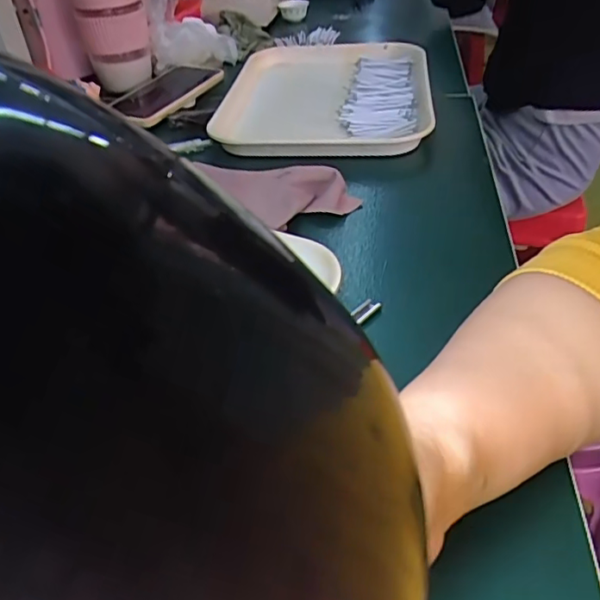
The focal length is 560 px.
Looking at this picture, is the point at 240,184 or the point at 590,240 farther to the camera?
the point at 240,184

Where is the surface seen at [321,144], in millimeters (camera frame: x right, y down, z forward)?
(21, -146, 527)

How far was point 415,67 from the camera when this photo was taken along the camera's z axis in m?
0.678

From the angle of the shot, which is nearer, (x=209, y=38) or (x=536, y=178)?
(x=209, y=38)

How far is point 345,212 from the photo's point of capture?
0.465m

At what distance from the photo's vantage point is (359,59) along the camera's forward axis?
71.9 cm

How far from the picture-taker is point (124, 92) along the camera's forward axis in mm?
752

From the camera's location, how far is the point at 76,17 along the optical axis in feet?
2.258

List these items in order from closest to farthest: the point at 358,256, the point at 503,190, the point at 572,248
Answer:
the point at 572,248, the point at 358,256, the point at 503,190

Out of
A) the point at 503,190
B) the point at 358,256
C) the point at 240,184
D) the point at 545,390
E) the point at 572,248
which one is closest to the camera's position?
the point at 545,390

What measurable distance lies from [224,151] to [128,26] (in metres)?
0.278

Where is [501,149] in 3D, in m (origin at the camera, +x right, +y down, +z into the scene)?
(0.337, -0.252, 0.941)

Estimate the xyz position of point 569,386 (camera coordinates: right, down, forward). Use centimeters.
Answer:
(11.2, 3.6, 23.3)

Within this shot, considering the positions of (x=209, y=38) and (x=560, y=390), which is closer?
(x=560, y=390)

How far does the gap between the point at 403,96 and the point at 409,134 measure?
0.205ft

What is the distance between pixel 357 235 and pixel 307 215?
47 mm

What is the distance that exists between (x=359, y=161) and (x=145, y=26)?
14.77 inches

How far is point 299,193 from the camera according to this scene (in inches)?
18.41

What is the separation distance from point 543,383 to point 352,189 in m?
0.305

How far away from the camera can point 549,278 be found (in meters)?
0.271

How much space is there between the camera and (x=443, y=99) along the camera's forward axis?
2.046ft

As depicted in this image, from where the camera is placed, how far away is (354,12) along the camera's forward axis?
3.304ft

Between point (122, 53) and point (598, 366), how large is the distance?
693 mm
